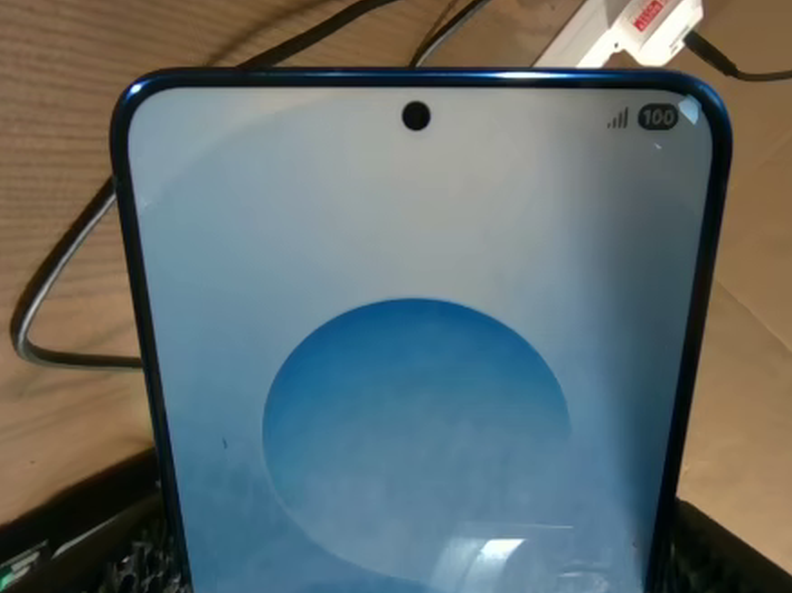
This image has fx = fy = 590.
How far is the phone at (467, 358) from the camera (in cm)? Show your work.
Physical span ≈ 7.3 cm
Edge pixels: (143, 358), (697, 358)
Span in pixels = 697 - 143 = 554 px
Depth = focal length × physical span / span in pixels = 590 × 7.3 / 554 = 7.8 cm
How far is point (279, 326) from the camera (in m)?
0.077
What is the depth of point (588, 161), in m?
0.070
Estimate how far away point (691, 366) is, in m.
0.077
